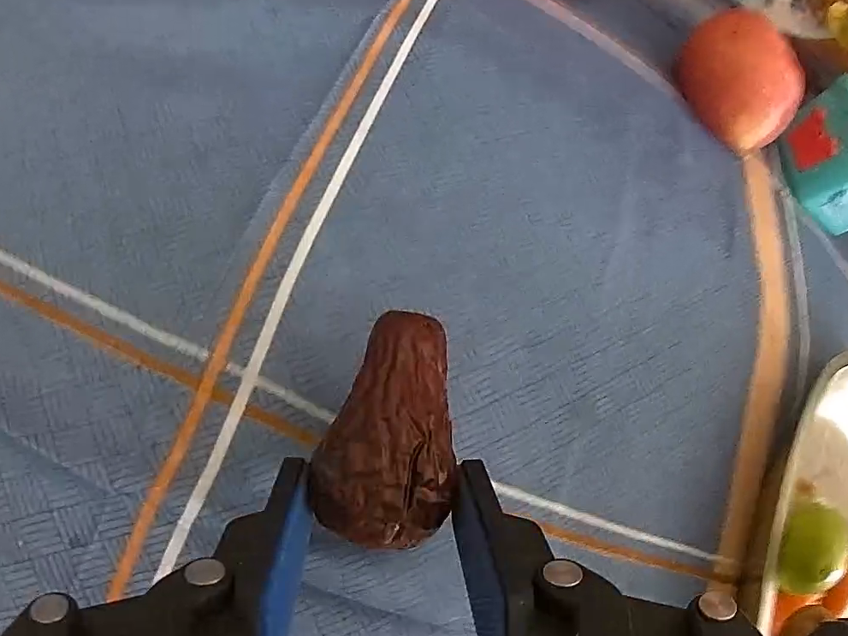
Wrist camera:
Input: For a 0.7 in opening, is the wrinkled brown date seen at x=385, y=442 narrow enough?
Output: nope
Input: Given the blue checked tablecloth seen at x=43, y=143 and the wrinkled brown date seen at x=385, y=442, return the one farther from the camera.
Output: the blue checked tablecloth
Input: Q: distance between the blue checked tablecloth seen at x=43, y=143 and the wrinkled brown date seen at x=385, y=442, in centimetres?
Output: 13.6 cm
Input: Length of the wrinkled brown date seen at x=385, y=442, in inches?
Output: 2.2 in
